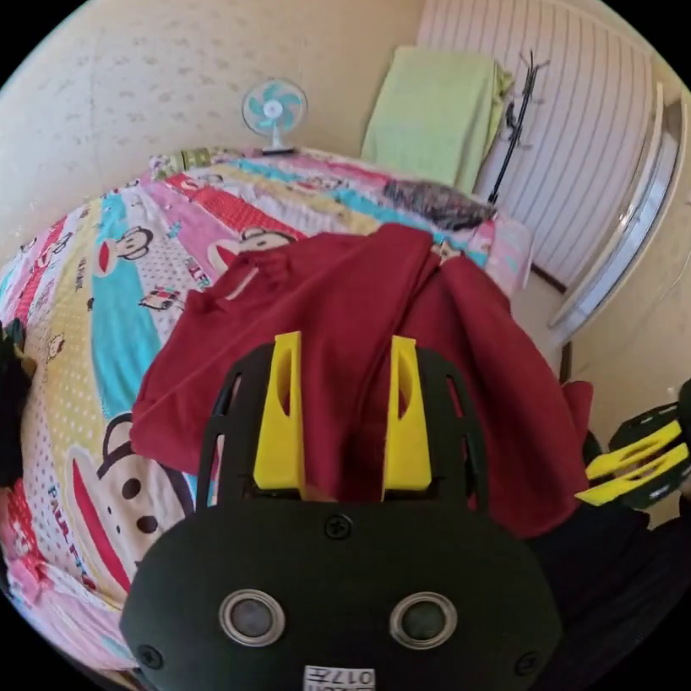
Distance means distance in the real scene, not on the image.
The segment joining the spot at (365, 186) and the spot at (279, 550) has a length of 1.147 m.
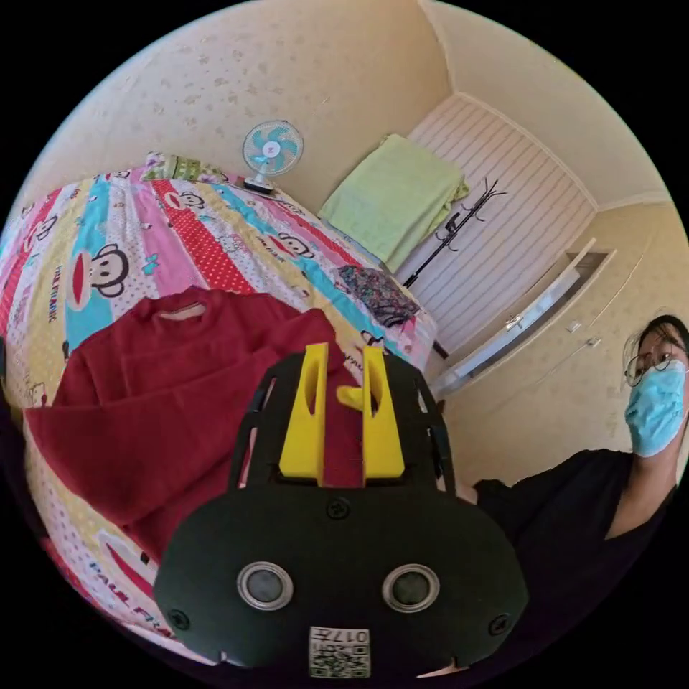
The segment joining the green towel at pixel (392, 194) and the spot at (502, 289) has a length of 1.932 m.
